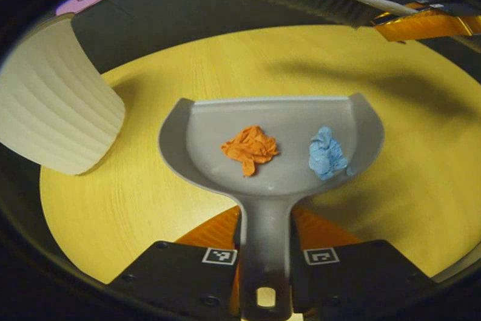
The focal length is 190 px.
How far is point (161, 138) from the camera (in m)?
0.15
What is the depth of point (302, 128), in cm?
18.2
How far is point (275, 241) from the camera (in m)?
0.10
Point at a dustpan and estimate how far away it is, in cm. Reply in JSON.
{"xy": [295, 161], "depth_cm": 16.7}
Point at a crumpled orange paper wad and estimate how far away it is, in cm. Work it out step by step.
Pixel: (249, 145)
Endpoints: (236, 161), (266, 135)
Span in the image = sqrt((266 - 236)**2 + (161 - 135)**2) = 40 px
Actual span ~ 3.7 cm
Distance from the camera = focal length * actual span / span in the image = 190 * 3.7 / 40 = 17.6 cm
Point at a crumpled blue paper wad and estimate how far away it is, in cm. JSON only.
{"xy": [326, 154], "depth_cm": 16.2}
